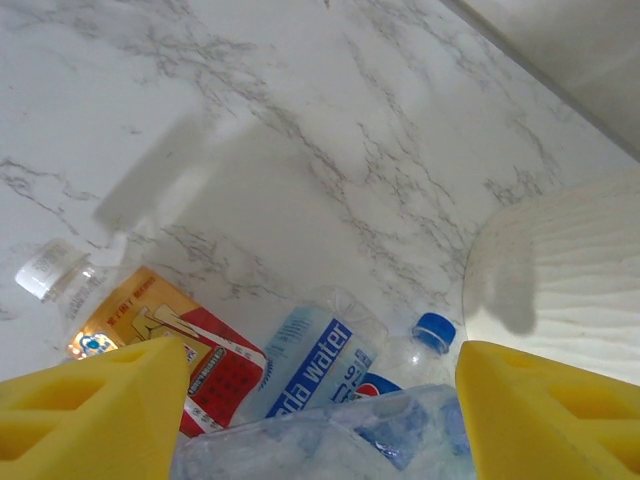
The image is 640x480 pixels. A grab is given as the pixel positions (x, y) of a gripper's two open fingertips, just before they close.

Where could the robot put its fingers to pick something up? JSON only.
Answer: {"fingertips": [[411, 362], [425, 307]]}

